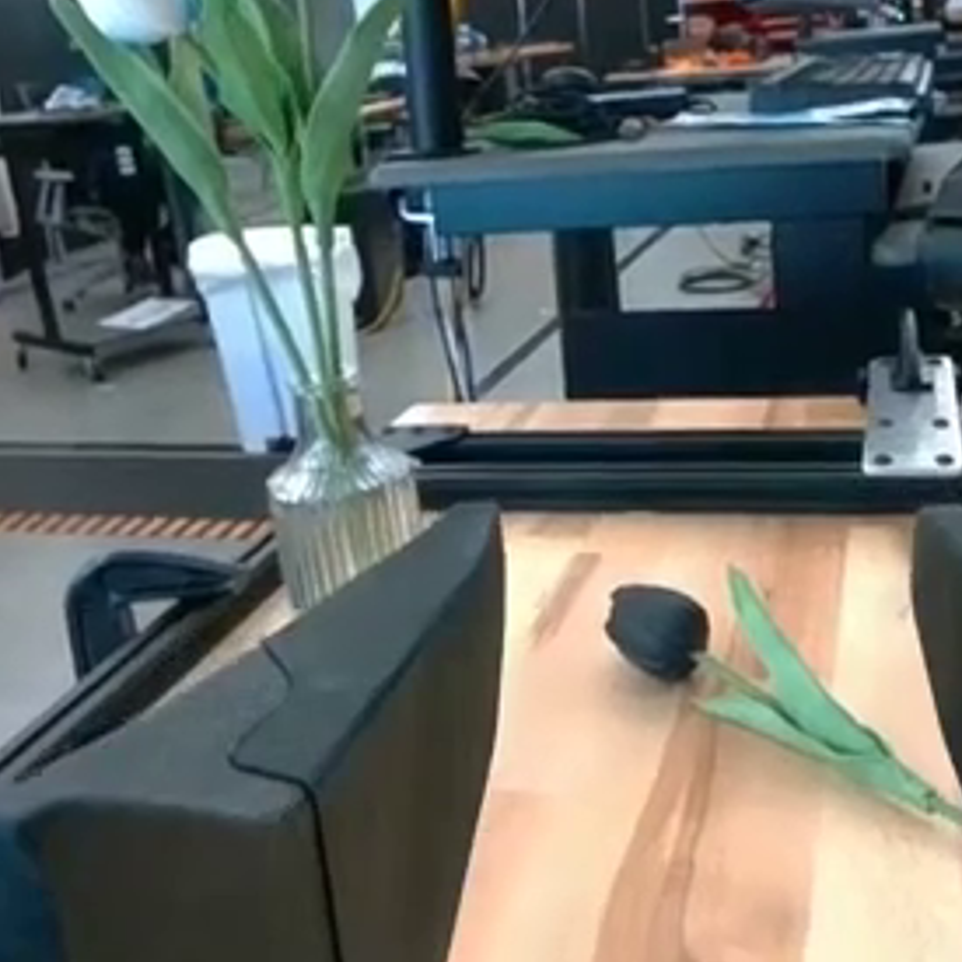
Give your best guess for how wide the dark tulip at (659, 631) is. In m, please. It's about 0.040 m across.
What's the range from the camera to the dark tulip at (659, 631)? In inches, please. 17.1 in from the camera.
